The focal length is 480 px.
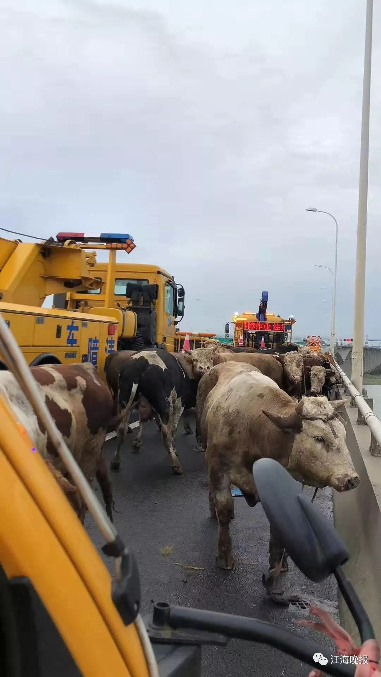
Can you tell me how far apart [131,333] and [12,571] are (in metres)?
8.59

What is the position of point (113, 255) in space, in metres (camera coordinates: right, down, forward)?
(-1.66, -1.79, 10.22)

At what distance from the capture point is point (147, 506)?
5.62 m

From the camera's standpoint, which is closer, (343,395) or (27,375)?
(27,375)

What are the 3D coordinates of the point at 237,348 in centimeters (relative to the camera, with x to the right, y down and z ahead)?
(145, 31, 1452)

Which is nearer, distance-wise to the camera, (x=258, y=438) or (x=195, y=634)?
(x=195, y=634)

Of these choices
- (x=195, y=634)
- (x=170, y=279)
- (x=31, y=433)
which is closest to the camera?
(x=195, y=634)

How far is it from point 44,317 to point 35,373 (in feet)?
6.47

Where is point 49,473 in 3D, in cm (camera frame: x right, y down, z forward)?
(-35, 33, 117)

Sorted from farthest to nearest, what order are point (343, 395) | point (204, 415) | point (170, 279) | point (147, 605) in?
point (170, 279)
point (343, 395)
point (204, 415)
point (147, 605)

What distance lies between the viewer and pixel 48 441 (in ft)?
4.85

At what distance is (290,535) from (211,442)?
3.30 m

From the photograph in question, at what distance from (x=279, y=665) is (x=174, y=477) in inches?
156

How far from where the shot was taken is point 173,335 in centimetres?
1366

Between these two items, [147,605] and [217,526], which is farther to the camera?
[217,526]

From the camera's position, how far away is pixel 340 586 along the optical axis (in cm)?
138

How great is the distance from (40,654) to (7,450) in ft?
1.49

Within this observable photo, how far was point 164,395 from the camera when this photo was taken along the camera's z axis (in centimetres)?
762

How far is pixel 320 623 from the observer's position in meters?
1.45

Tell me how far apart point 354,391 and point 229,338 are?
84.2 ft

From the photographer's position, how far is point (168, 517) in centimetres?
531

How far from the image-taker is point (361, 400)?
4.98 m

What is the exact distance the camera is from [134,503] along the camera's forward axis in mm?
5688
